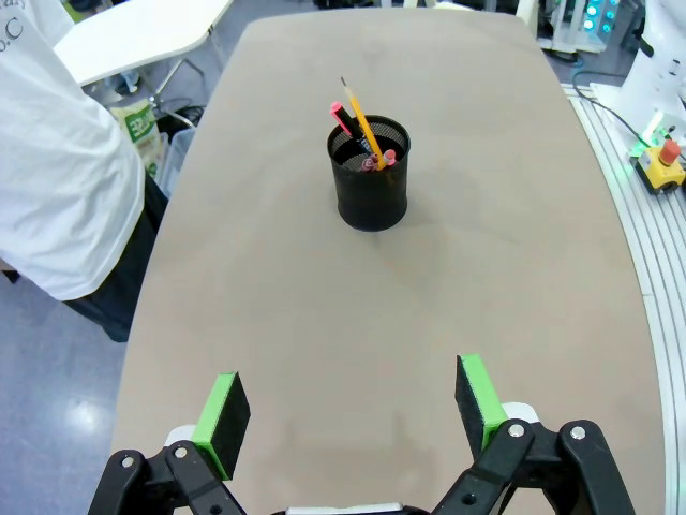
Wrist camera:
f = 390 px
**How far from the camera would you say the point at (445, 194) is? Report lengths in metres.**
0.454

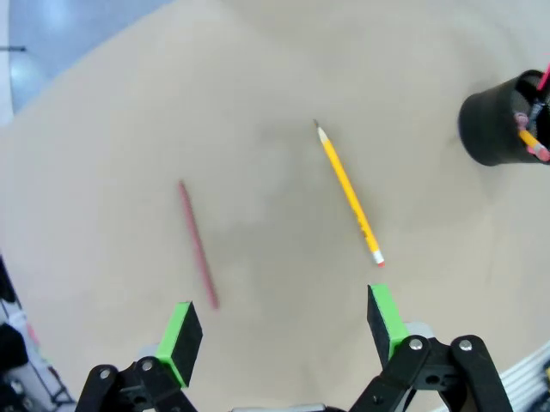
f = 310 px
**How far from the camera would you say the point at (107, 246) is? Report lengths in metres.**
0.328

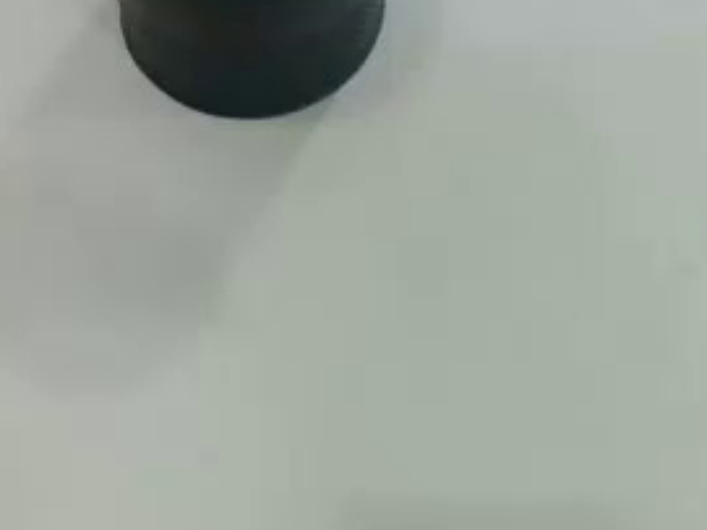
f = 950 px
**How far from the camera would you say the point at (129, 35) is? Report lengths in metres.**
0.268

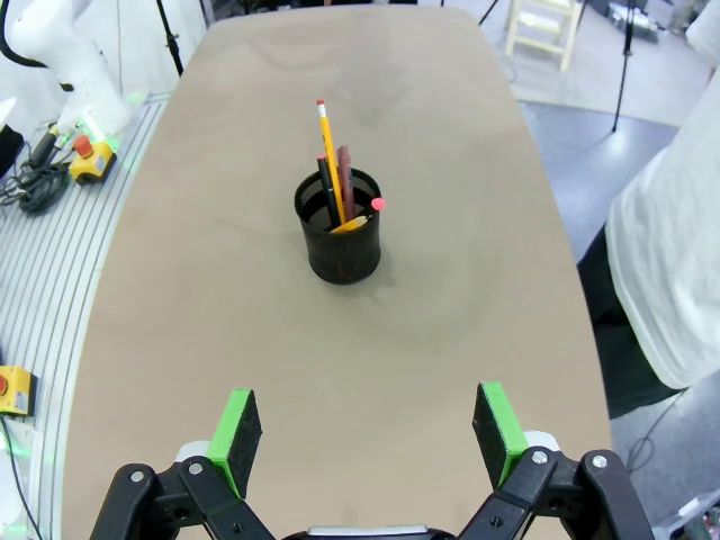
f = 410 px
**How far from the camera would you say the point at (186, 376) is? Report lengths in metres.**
0.401

